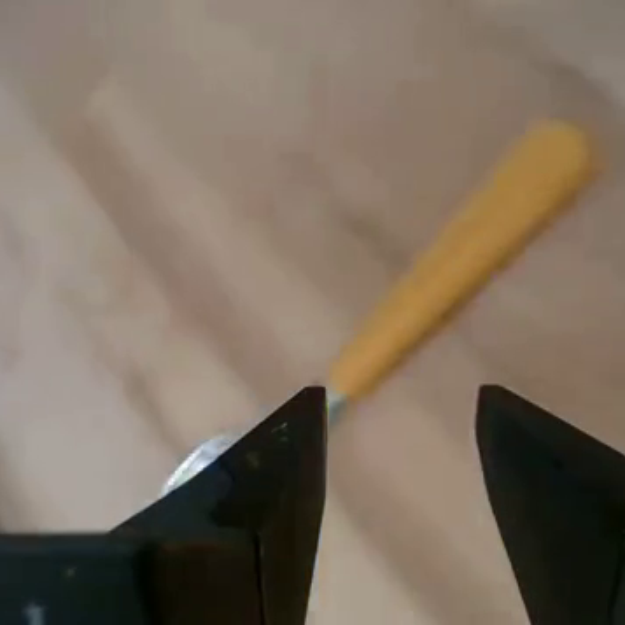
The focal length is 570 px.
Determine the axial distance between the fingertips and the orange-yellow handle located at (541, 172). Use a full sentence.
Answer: Counting only the direction the gripper points, the orange-yellow handle located at (541, 172) is ahead of the jaw tips by 1.9 in.
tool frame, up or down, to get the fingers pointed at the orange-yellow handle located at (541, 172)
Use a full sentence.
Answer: In the end effector's frame, the vertical direction toward the orange-yellow handle located at (541, 172) is up.
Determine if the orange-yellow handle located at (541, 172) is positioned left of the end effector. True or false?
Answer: False
